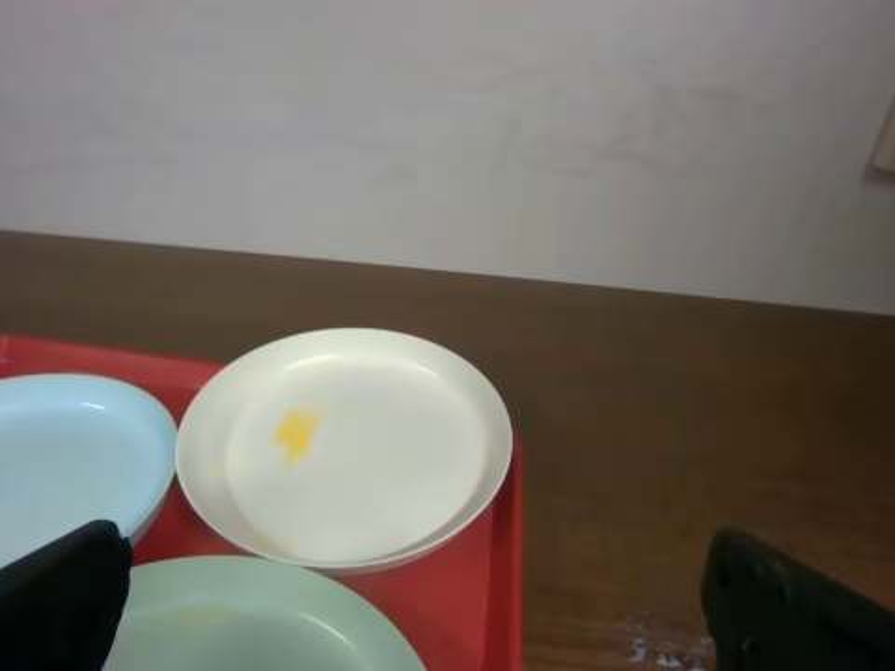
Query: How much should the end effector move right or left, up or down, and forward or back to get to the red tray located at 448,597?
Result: 1.6 cm right, 15.6 cm down, 13.2 cm forward.
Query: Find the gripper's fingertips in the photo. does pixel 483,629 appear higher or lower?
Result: Lower.
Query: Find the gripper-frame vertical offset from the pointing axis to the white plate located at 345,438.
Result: 13.6 cm down.
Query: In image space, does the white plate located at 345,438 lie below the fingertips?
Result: No.
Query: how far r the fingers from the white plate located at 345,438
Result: Approx. 27.1 cm.
